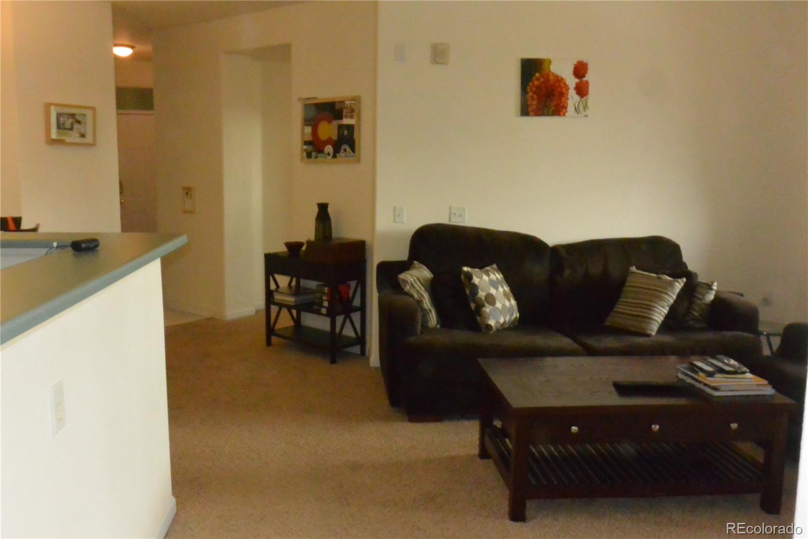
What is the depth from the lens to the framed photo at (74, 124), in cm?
510.4
